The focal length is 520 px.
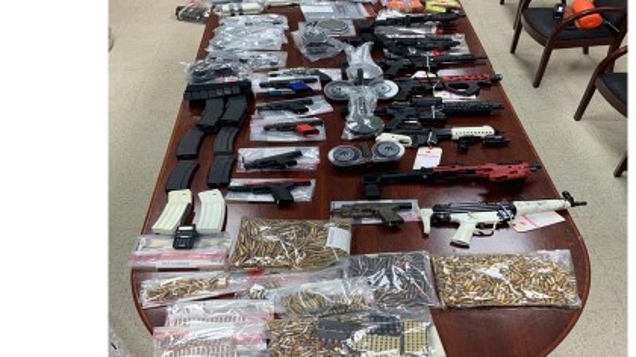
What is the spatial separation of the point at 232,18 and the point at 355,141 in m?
1.26

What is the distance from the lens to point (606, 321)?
2.01m

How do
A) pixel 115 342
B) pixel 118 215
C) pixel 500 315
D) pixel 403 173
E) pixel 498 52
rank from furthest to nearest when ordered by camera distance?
pixel 498 52 > pixel 118 215 > pixel 115 342 > pixel 403 173 > pixel 500 315

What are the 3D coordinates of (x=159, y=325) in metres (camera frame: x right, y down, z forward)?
(-0.39, 0.37, 1.36)

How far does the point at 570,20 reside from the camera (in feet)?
9.65

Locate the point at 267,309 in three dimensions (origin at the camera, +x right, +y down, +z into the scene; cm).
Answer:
(-13, 33, 135)

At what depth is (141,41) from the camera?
414 cm

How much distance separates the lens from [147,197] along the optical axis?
2696mm

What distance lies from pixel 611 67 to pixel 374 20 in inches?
55.2

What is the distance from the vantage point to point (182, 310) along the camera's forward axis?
137cm

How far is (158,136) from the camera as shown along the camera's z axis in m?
3.10

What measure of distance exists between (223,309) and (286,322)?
0.57ft

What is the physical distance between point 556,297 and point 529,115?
2110 mm

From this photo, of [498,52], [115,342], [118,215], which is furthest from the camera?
[498,52]

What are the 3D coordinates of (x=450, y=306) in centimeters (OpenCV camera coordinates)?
(34, 33, 130)

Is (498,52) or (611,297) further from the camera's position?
(498,52)

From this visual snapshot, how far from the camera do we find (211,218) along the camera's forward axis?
1577 millimetres

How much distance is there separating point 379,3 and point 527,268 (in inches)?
79.5

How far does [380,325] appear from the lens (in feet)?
4.24

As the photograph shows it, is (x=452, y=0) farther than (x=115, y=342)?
Yes

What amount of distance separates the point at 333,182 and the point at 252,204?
27 centimetres

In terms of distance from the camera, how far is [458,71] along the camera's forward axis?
2.26 meters
